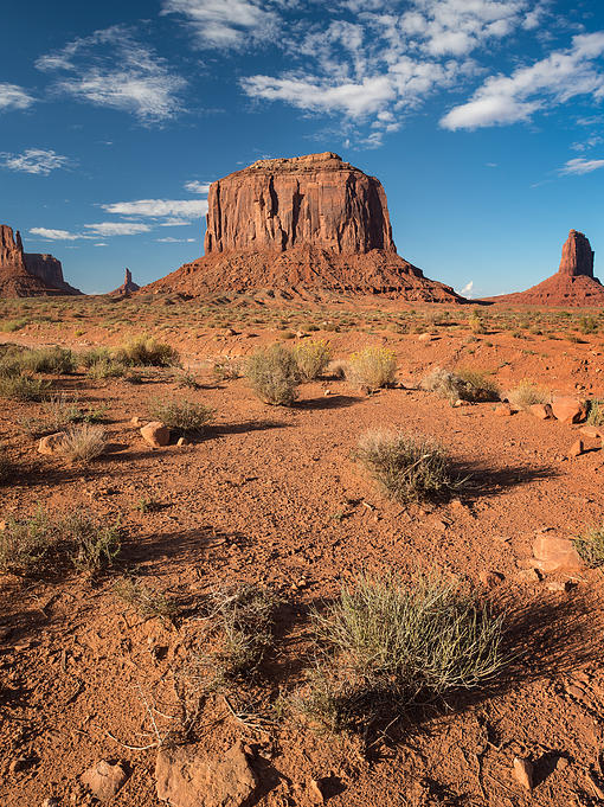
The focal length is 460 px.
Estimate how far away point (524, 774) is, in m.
2.12
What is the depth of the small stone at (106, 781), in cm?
205.7
